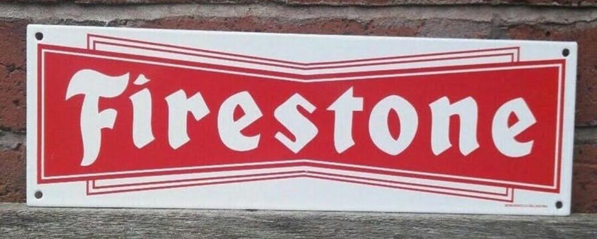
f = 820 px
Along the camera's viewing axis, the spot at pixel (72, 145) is 46.2cm out.
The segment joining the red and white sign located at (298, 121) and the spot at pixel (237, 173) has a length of 4.6cm.
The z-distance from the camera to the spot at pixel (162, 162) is 46.4cm.
